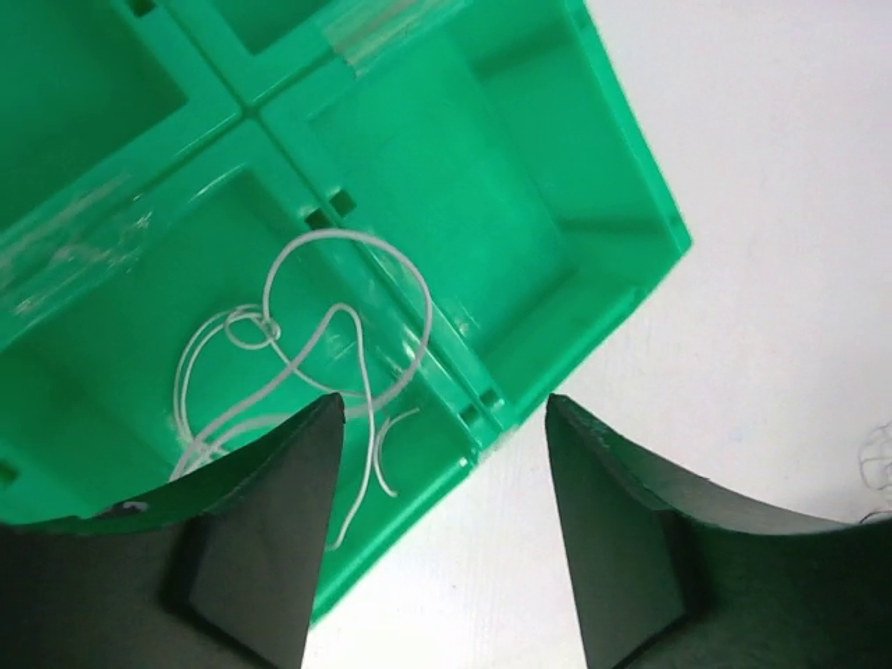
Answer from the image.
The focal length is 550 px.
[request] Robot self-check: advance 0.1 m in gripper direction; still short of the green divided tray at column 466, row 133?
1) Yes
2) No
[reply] 1) Yes
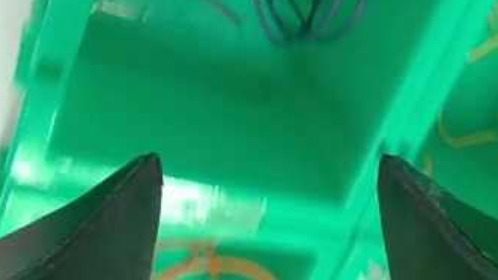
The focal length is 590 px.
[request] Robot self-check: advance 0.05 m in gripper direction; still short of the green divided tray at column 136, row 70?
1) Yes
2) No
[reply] 1) Yes
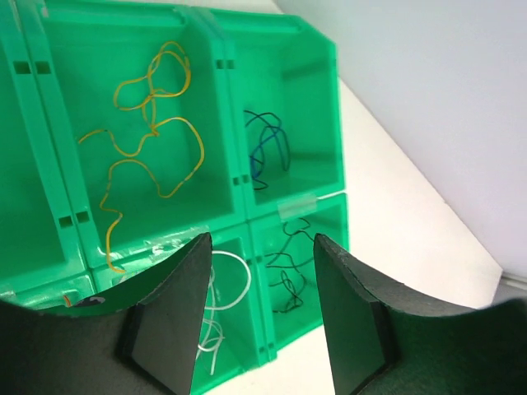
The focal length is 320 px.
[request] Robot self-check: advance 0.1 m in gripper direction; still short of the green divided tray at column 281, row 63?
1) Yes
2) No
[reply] 1) Yes
